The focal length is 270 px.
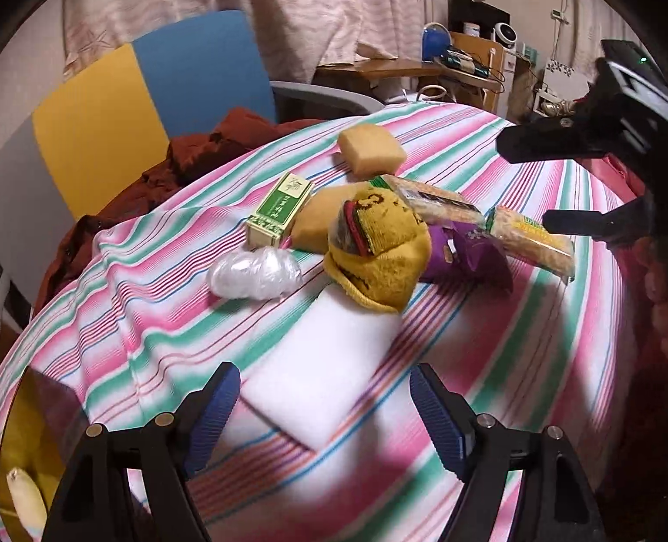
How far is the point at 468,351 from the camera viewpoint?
0.520ft

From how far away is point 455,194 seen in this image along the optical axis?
9.37 inches

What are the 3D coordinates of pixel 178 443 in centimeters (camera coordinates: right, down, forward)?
(-4.6, 5.1, 5.8)

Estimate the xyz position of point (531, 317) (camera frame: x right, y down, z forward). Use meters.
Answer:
(0.157, 0.033, 0.169)

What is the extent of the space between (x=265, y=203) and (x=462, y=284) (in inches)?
6.75

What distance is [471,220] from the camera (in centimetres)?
21.4

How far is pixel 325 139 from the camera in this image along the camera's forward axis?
0.343 meters

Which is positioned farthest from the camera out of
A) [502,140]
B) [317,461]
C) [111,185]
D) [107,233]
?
[111,185]

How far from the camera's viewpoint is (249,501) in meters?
0.103

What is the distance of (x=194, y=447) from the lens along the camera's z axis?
6.0cm

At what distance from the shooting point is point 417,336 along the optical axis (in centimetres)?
17.0

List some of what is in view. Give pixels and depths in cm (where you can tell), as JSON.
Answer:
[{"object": "tan sponge", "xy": [314, 222], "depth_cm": 21.2}, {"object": "white foam block", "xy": [325, 370], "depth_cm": 14.2}, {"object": "clear crumpled plastic bag", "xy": [254, 274]}]

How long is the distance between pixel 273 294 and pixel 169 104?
29.89 inches

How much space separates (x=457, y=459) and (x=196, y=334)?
0.607ft

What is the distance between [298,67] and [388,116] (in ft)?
1.904

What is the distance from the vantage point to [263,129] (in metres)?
0.351

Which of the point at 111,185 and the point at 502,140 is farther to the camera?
the point at 111,185

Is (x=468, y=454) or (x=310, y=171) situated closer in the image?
(x=468, y=454)
